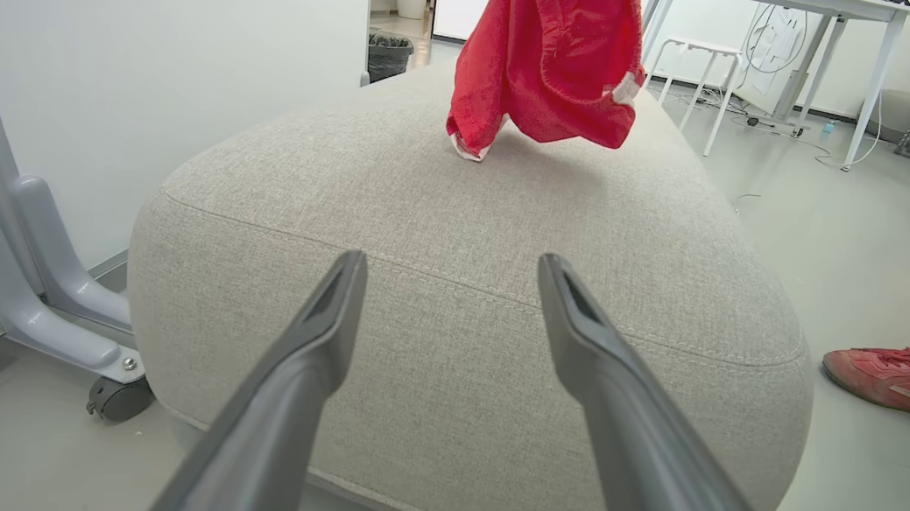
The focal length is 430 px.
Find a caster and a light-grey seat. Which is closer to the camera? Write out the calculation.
Caster: pixel (121, 400), depth ≈ 48.9 cm
Light-grey seat: pixel (474, 205), depth ≈ 32.6 cm
Comparison: 32.6 < 48.9
Closer: light-grey seat
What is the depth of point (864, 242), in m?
1.460
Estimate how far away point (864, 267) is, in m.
1.289
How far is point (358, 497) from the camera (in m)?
0.373
